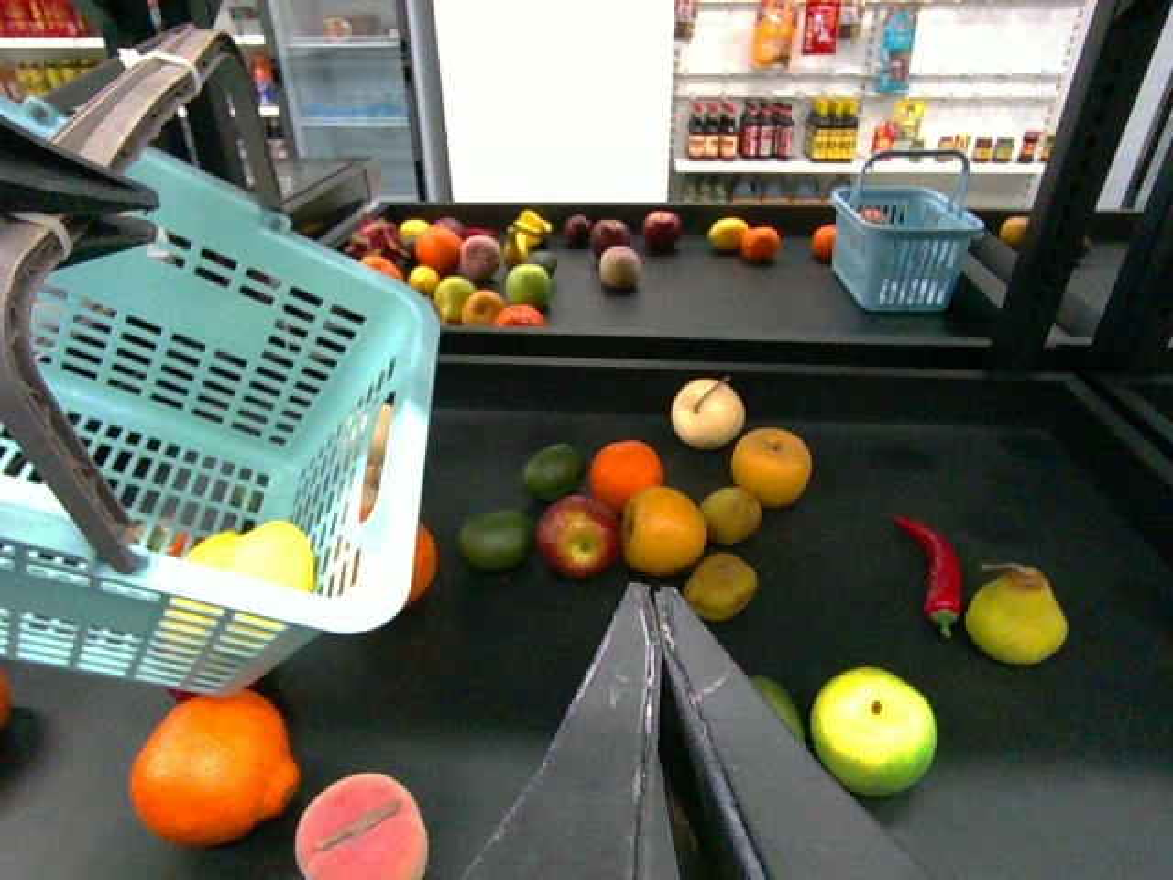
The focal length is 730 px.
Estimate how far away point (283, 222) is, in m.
0.503
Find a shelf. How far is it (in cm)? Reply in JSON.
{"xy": [1063, 497], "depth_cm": 84.8}
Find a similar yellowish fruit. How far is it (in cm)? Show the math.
Position in the image: (732, 516)
Edges: (726, 489), (739, 542)
Size in pixels = √((739 - 726)² + (542 - 489)²) = 55 px
Actual size ≈ 5.8 cm
Distance = focal length × actual size / size in pixels = 730 × 5.8 / 55 = 77.0 cm
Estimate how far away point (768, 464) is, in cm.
81.4
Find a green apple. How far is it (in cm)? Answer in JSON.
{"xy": [875, 728], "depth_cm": 50.8}
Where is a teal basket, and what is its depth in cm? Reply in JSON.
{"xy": [222, 367], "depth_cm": 56.5}
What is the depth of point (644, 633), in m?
0.086
